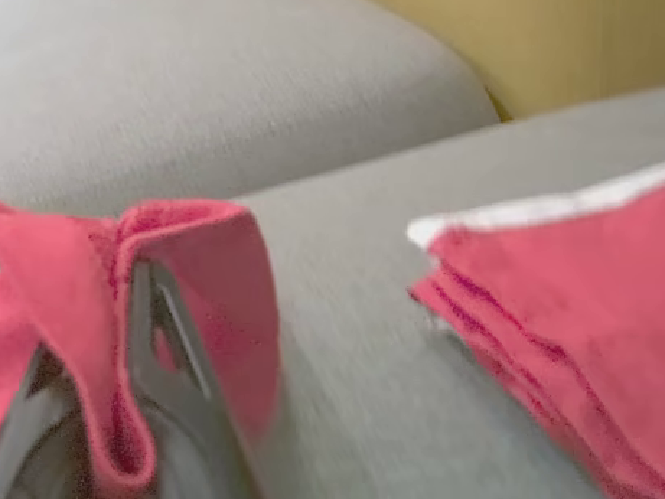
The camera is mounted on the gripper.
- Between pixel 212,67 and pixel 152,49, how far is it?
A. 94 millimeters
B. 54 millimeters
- A
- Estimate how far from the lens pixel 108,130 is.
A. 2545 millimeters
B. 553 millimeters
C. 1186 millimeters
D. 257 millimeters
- B
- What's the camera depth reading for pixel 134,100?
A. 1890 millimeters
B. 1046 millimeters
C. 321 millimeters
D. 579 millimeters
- D
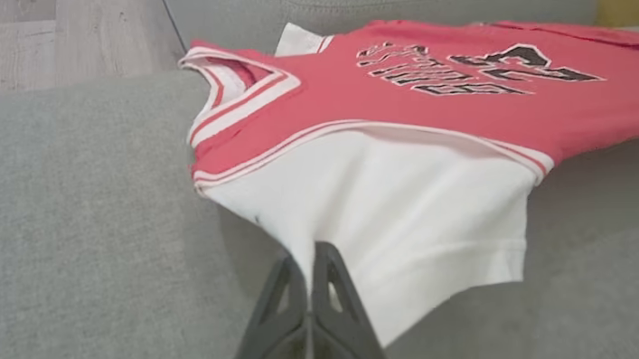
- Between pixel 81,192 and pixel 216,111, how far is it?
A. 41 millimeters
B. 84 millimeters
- B
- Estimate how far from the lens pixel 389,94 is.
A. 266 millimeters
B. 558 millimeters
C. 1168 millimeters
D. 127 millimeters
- A
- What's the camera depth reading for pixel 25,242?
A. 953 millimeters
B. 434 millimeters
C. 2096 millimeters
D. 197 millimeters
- D
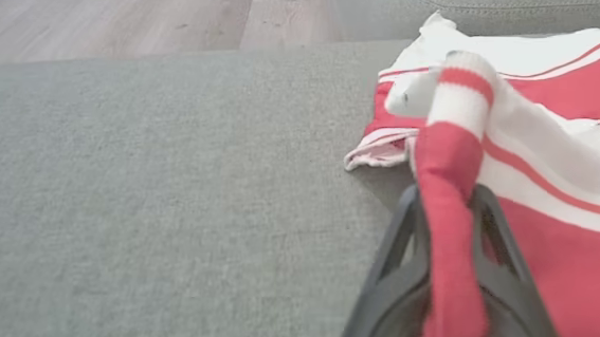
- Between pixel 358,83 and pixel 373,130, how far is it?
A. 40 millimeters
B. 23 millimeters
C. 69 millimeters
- C
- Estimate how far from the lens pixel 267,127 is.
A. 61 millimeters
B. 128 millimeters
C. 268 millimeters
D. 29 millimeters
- C
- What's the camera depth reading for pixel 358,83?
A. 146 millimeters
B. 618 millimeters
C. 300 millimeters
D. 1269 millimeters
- C
